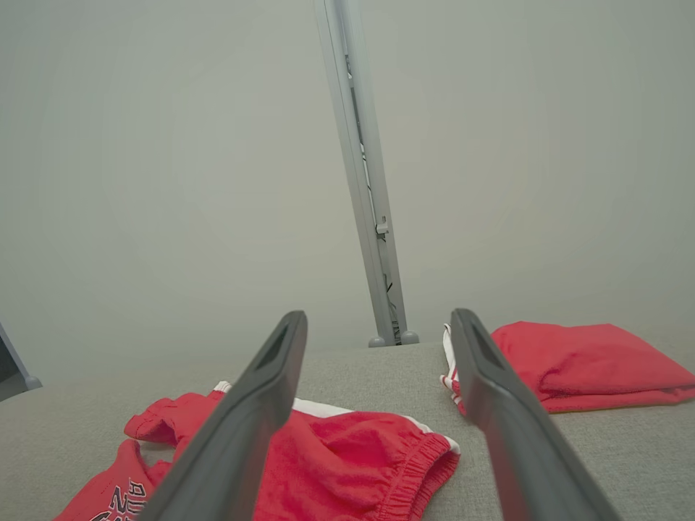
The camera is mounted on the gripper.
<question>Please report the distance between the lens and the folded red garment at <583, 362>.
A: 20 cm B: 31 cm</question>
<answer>B: 31 cm</answer>
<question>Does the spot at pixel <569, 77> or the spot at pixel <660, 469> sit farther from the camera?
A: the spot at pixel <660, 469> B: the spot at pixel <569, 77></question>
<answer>B: the spot at pixel <569, 77></answer>
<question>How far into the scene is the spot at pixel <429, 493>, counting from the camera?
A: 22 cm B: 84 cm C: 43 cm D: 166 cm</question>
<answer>A: 22 cm</answer>
